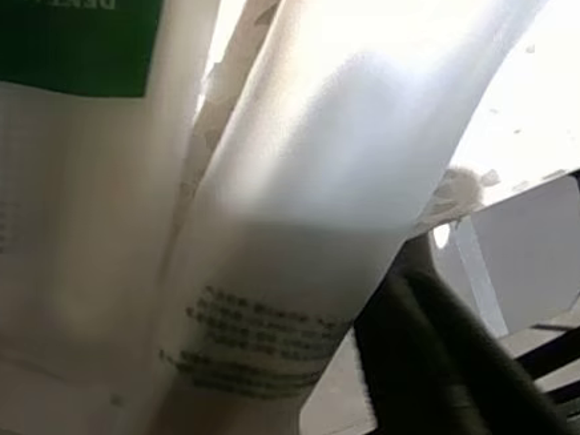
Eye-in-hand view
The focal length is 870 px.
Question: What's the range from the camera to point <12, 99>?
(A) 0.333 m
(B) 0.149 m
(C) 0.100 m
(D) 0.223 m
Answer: C

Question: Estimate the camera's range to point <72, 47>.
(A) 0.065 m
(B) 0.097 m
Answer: B

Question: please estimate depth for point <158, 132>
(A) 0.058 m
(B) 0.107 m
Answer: B

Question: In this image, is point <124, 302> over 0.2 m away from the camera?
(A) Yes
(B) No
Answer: B

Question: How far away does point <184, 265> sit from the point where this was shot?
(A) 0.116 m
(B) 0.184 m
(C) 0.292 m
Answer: A

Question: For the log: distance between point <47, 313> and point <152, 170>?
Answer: 0.026 m

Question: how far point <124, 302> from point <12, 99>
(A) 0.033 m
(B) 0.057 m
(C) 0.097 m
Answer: A

